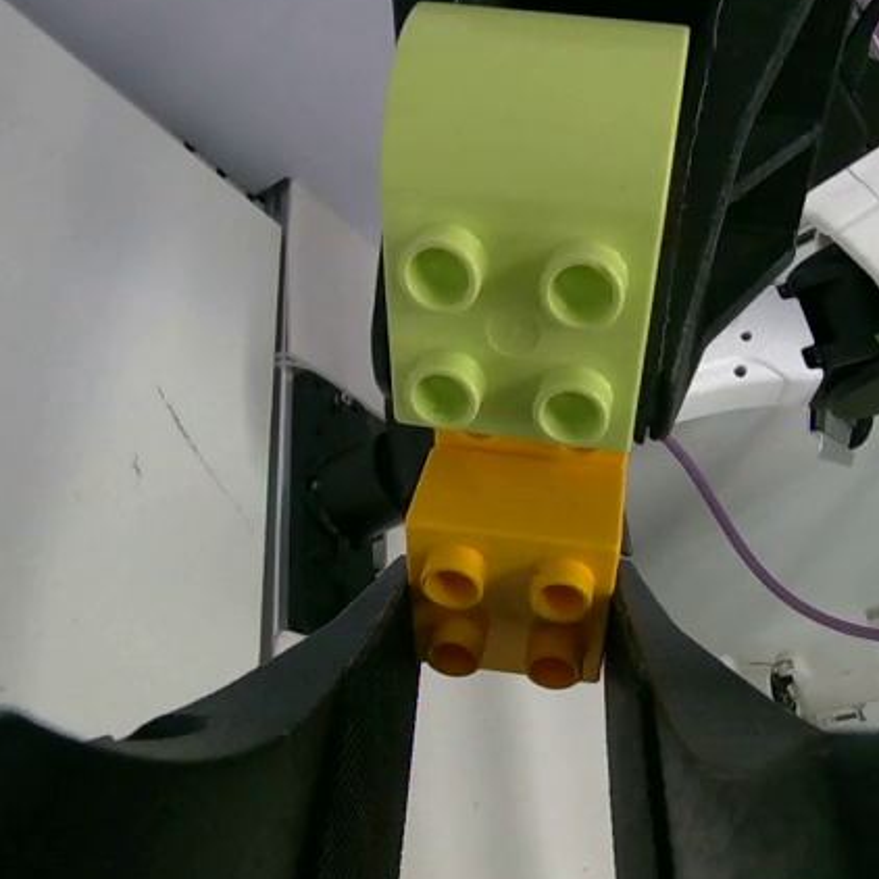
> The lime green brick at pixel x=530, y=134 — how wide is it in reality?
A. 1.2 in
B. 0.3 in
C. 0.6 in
A. 1.2 in
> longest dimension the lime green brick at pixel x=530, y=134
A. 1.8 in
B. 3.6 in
A. 1.8 in
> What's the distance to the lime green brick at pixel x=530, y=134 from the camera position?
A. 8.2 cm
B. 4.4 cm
A. 8.2 cm
